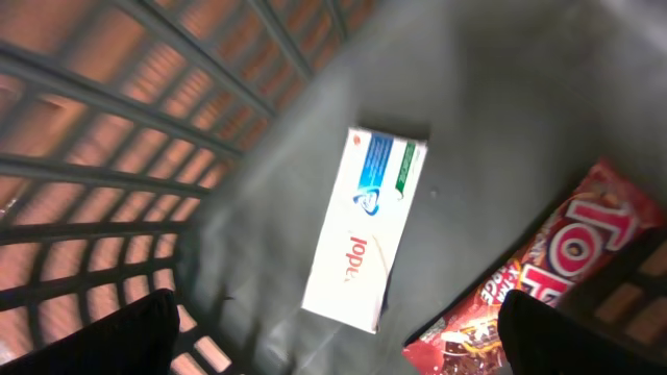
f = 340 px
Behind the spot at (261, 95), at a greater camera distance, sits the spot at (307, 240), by 37 mm.
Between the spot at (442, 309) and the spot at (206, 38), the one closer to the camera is the spot at (206, 38).
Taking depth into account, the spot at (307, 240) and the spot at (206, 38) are 145 mm apart.
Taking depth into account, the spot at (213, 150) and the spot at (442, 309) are 182 mm apart.
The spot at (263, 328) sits 243 mm from the camera.
